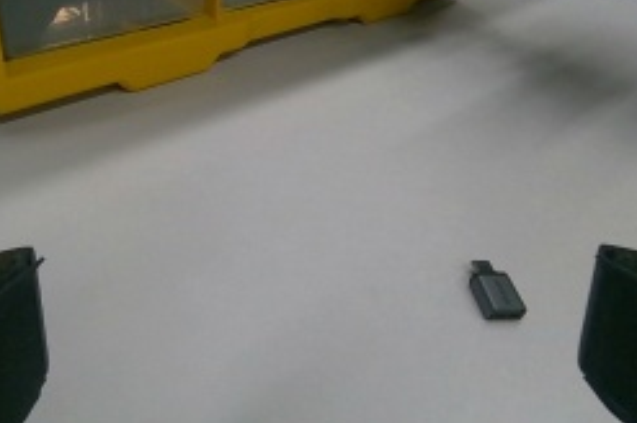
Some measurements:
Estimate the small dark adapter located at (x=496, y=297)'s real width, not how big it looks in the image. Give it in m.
0.016 meters.
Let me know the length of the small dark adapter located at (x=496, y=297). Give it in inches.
1.0 inches.
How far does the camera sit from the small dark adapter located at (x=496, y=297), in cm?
20.4 centimeters.
